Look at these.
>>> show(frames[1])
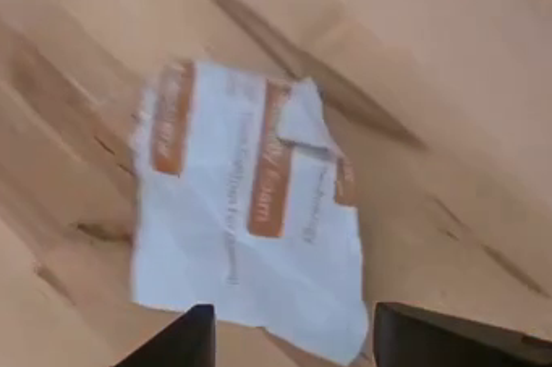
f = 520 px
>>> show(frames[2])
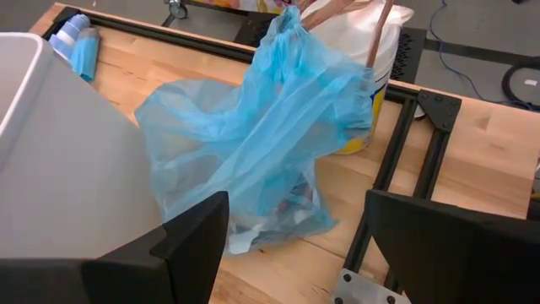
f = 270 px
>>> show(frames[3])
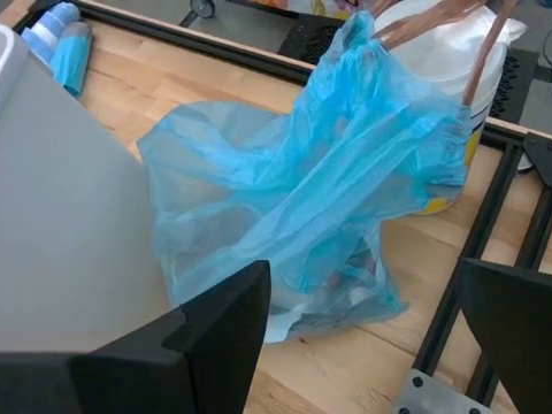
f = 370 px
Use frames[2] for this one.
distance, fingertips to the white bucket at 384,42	8.4 inches
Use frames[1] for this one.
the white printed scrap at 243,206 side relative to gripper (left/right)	left
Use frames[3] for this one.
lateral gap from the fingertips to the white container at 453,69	right 3.0 inches
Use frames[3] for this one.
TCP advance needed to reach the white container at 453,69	7.1 inches
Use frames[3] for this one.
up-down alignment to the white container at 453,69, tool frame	up 2.2 inches
